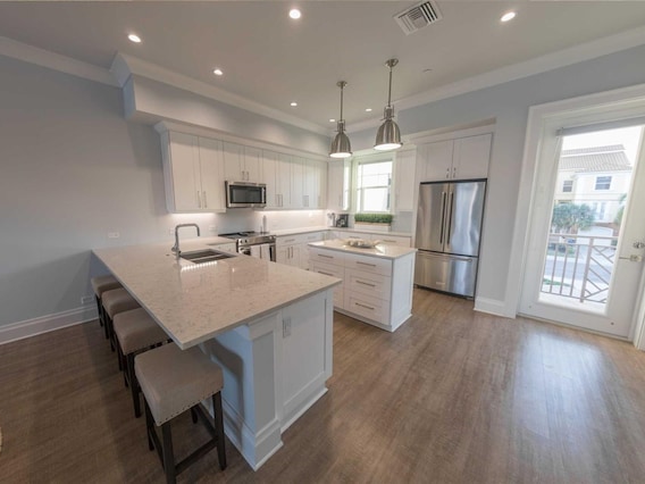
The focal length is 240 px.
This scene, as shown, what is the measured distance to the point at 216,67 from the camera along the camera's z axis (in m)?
2.82

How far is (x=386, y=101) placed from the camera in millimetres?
3913

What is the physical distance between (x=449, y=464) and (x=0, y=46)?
202 inches

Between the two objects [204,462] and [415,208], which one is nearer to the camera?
[204,462]

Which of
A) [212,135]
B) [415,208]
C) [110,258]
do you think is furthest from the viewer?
[415,208]

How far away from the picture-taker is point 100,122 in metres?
2.82

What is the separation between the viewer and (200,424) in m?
1.62

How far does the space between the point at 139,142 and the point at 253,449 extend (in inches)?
148

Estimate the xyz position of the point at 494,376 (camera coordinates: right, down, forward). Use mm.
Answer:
(1486, 1180, 2219)

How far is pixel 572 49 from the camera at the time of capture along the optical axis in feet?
8.78

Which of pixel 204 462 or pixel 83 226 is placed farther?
pixel 83 226

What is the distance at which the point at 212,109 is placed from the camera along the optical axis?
11.0 ft

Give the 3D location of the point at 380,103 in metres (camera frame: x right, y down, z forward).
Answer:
(0.92, -2.24, 4.01)

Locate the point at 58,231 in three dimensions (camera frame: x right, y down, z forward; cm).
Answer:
(-311, -12, 264)

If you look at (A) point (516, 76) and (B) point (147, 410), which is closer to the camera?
(B) point (147, 410)

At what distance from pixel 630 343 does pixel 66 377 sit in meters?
5.55

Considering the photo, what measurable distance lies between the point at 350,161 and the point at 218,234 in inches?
131

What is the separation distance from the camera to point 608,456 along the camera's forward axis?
156 centimetres

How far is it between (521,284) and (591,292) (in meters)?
0.63

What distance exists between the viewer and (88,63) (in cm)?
263

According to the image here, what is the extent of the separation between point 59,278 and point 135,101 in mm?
2288

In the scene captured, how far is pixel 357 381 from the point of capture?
6.90 ft

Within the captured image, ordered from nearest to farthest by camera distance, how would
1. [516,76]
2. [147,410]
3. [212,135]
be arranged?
[147,410], [516,76], [212,135]
